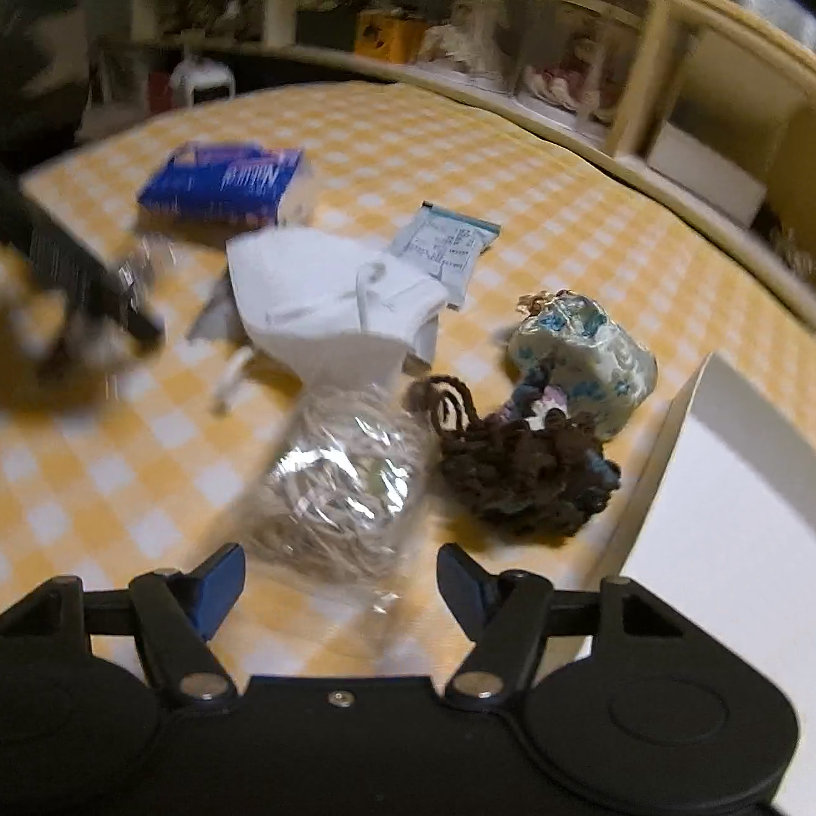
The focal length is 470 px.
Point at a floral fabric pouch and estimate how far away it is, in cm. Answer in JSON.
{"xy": [586, 358], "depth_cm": 23.2}
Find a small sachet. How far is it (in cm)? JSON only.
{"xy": [448, 245], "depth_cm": 31.8}
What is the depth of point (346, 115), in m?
0.452
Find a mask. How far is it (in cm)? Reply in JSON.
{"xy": [327, 295], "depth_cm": 26.0}
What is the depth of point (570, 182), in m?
0.418
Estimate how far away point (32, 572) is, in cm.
18.0
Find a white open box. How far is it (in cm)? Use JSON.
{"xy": [724, 502], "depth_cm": 22.4}
